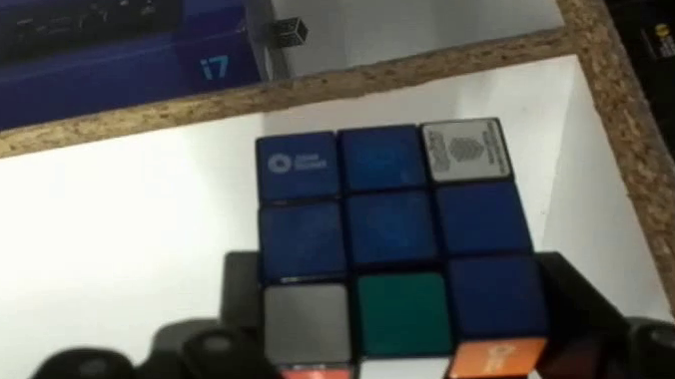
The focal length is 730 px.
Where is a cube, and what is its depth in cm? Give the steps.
Pixel: (397, 224)
Edges: (348, 233), (434, 226)
Apparent size = sqrt((434 - 348)^2 + (233 - 226)^2) = 86 px
Actual size: about 1.9 cm
Depth = focal length * actual size / apparent size = 730 * 1.9 / 86 = 16.1 cm
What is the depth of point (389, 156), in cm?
17.2
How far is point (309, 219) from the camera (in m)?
0.163
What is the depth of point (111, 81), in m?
0.369
